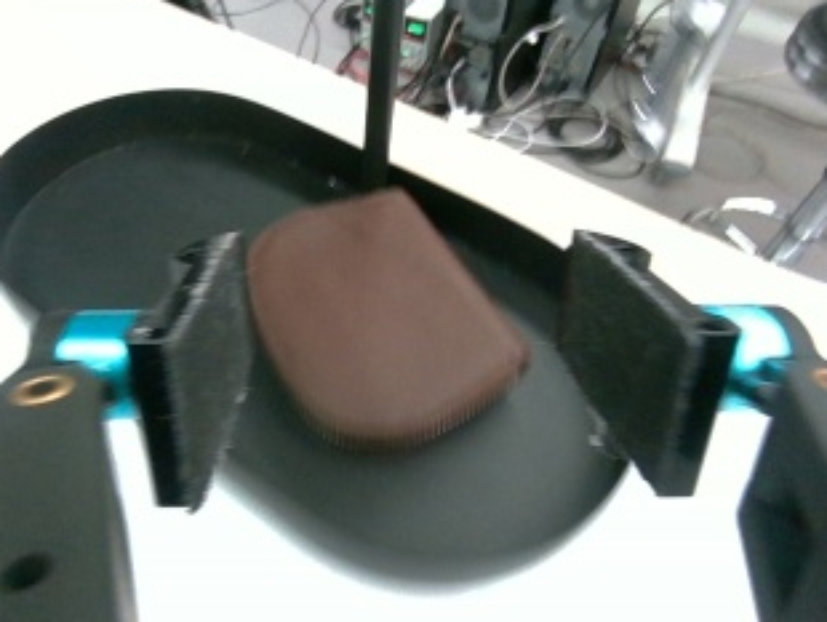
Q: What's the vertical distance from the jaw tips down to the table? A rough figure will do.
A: 11 cm
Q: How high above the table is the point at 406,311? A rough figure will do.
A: 3 cm
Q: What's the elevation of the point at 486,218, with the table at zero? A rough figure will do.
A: 3 cm
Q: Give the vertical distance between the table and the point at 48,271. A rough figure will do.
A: 0 cm
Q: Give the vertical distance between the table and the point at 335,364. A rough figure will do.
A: 3 cm
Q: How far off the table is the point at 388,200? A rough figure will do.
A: 3 cm
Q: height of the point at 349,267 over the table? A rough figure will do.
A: 3 cm
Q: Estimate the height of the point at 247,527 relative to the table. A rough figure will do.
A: 0 cm
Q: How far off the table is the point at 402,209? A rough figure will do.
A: 3 cm
